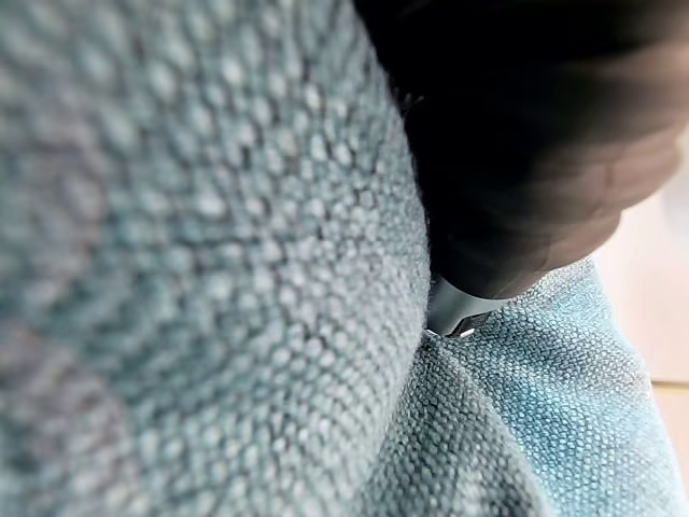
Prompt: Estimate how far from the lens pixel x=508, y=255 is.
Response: 63 mm

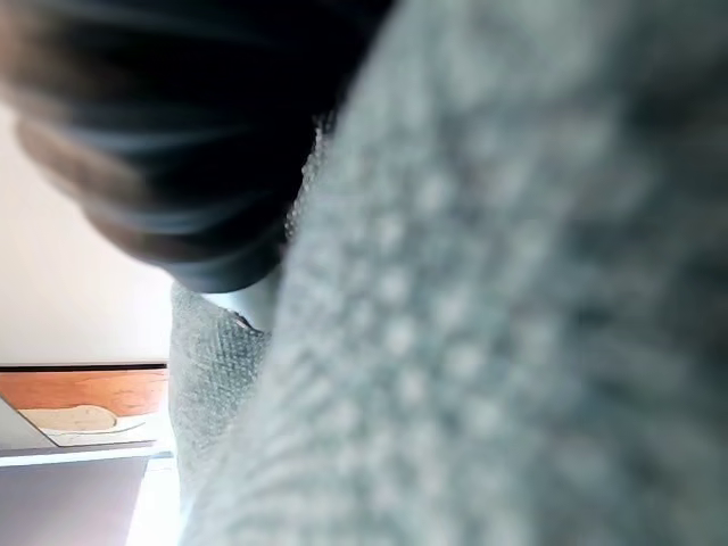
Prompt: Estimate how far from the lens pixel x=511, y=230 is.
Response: 55 mm

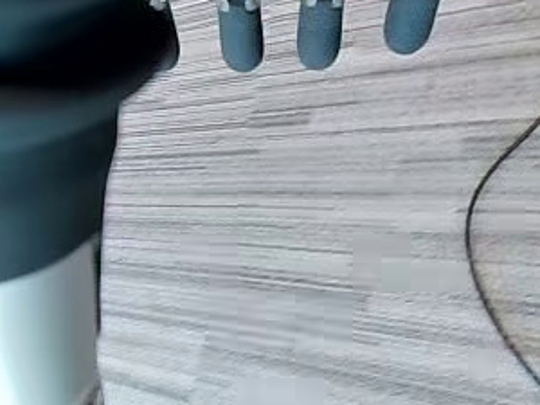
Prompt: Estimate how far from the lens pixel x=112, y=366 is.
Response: 864 mm

